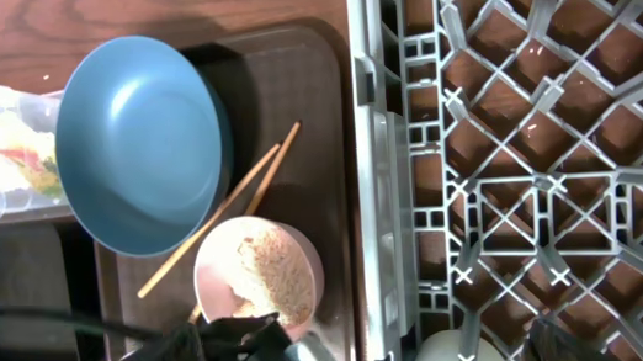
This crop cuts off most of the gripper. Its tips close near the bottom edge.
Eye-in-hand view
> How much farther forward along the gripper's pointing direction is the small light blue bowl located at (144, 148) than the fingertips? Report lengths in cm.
around 33.4 cm
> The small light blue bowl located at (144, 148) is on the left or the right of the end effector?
left
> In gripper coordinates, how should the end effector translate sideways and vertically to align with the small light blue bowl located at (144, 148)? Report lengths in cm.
left: 22.5 cm / down: 4.4 cm
